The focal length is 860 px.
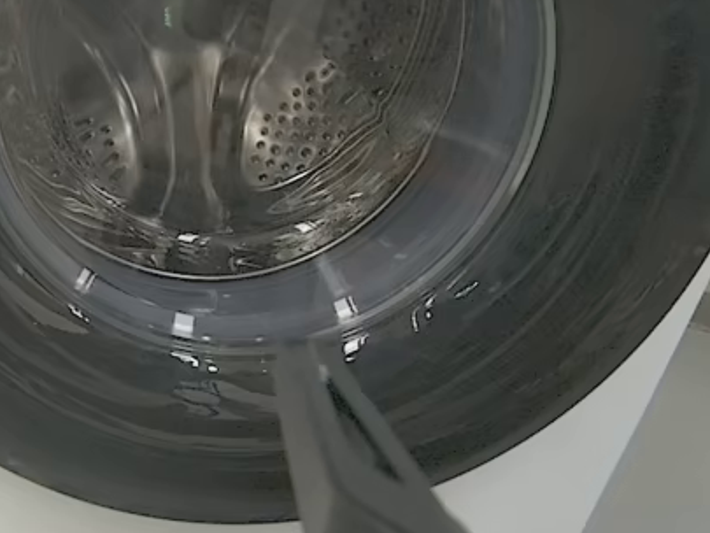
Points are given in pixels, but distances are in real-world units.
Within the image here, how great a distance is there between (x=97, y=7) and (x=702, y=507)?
2.800 feet

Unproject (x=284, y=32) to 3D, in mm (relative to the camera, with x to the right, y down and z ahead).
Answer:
(-35, -118, 439)

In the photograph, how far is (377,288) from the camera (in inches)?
20.08

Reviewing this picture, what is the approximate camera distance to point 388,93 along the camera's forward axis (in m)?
0.468

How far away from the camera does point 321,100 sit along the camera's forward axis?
46.5cm

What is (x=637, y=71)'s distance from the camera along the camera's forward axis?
426mm

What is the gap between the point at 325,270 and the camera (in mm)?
510

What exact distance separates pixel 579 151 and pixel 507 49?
0.059 meters

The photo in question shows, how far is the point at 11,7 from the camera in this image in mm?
377

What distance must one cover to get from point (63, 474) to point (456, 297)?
23.0 cm

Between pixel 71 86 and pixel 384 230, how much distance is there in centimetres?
19.2

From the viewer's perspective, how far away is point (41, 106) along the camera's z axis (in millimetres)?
413

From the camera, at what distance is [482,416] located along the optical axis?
495 millimetres

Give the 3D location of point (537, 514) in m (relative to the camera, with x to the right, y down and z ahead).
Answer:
(0.110, 0.156, 0.607)

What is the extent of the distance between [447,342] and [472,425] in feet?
0.153

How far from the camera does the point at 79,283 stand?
454 mm

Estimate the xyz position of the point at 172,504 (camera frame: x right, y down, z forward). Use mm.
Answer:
(-100, 132, 482)
